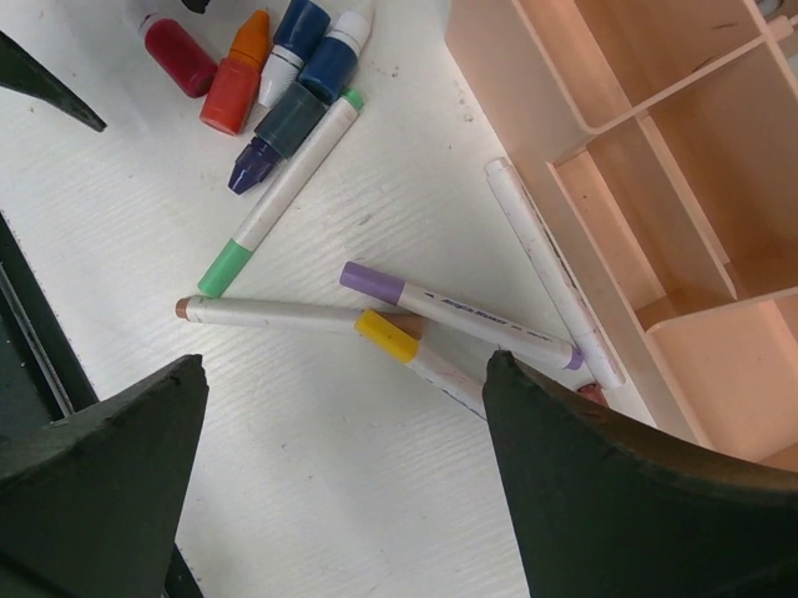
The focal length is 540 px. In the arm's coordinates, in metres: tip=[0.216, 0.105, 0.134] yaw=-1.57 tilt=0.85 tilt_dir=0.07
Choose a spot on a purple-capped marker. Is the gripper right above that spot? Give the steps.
Purple-capped marker: at (536, 348)
Spot straight below the gripper: (364, 335)
Offset right in the image ~ 0.082 m
Offset up in the image ~ -0.007 m
Image right, in the arm's axes = (cos(yaw), sin(yaw)) = (cos(-1.57), sin(-1.57)) = (0.001, -1.000)
Image up, in the arm's axes = (-sin(yaw), cos(yaw)) = (1.000, 0.001)
Move = offset right * image right + offset up * image up = 0.082 * (0.001, -1.000) + (-0.007) * (1.000, 0.001) = (-0.007, -0.082) m
Goal = tip + move = (0.216, 0.105) + (-0.007, -0.082) = (0.209, 0.023) m
Length of the move = sqrt((-0.007)**2 + (-0.082)**2) = 0.082 m
Lined up (within 0.02 m)? 0.082 >= 0.02, so no
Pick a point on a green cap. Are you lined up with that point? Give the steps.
Green cap: at (236, 256)
Spot straight below the gripper: (364, 335)
Offset right in the image ~ -0.063 m
Offset up in the image ~ 0.038 m
Image right, in the arm's axes = (cos(yaw), sin(yaw)) = (cos(-1.57), sin(-1.57)) = (0.001, -1.000)
Image up, in the arm's axes = (-sin(yaw), cos(yaw)) = (1.000, 0.001)
Move = offset right * image right + offset up * image up = -0.063 * (0.001, -1.000) + 0.038 * (1.000, 0.001) = (0.038, 0.063) m
Goal = tip + move = (0.216, 0.105) + (0.038, 0.063) = (0.254, 0.168) m
Length of the move = sqrt(0.038**2 + 0.063**2) = 0.074 m
Lined up (within 0.02 m)? 0.074 >= 0.02, so no
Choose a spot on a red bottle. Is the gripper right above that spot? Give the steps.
Red bottle: at (173, 49)
Spot straight below the gripper: (364, 335)
Offset right in the image ~ -0.089 m
Offset up in the image ~ 0.136 m
Image right, in the arm's axes = (cos(yaw), sin(yaw)) = (cos(-1.57), sin(-1.57)) = (0.001, -1.000)
Image up, in the arm's axes = (-sin(yaw), cos(yaw)) = (1.000, 0.001)
Move = offset right * image right + offset up * image up = -0.089 * (0.001, -1.000) + 0.136 * (1.000, 0.001) = (0.136, 0.089) m
Goal = tip + move = (0.216, 0.105) + (0.136, 0.089) = (0.352, 0.194) m
Length of the move = sqrt(0.136**2 + 0.089**2) = 0.163 m
Lined up (within 0.02 m)? 0.163 >= 0.02, so no
